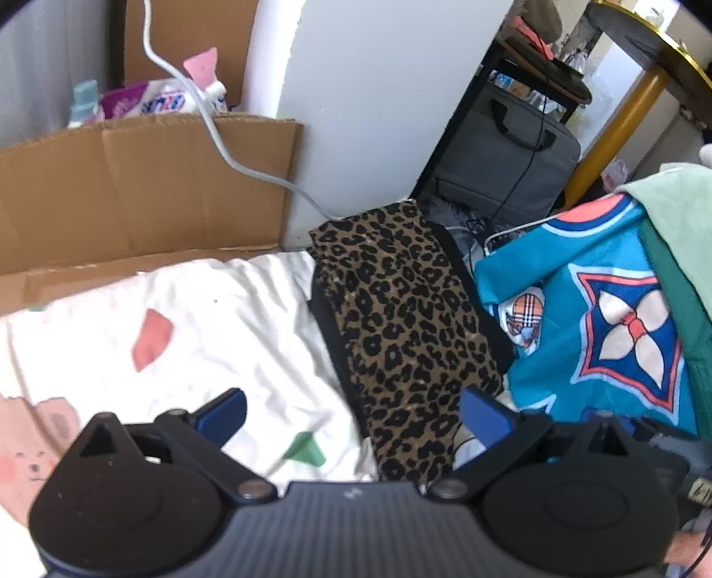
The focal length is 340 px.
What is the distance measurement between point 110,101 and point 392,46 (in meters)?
0.353

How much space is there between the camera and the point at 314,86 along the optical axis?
34.0 cm

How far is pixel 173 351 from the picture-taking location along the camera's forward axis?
1.118 ft

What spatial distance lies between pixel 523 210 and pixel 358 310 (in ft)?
1.929

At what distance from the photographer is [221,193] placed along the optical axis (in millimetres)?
413

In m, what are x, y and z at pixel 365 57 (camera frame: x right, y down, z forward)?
(0.011, -0.277, 0.325)

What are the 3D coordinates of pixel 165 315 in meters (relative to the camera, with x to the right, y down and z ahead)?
(-0.235, 0.029, 0.362)

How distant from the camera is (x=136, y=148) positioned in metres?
0.315

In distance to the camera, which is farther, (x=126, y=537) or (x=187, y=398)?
(x=187, y=398)

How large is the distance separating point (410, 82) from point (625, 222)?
0.308 m

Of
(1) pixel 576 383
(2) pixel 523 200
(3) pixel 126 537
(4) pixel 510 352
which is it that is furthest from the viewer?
(2) pixel 523 200

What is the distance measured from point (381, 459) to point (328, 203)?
362 mm

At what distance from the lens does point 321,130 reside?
1.298 ft

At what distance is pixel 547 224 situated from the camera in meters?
0.353

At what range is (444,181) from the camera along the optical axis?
2.301ft

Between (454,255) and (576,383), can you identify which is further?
(454,255)

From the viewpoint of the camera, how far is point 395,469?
1.031 feet

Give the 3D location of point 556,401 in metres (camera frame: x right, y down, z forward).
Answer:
(0.272, 0.147, 0.370)

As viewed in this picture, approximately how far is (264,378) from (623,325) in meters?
0.413

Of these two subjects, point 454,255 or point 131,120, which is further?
point 454,255

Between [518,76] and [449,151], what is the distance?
0.269 meters

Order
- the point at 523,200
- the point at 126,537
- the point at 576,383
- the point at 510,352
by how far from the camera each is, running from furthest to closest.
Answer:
the point at 523,200 > the point at 510,352 > the point at 576,383 > the point at 126,537

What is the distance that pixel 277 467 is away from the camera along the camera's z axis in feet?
0.996
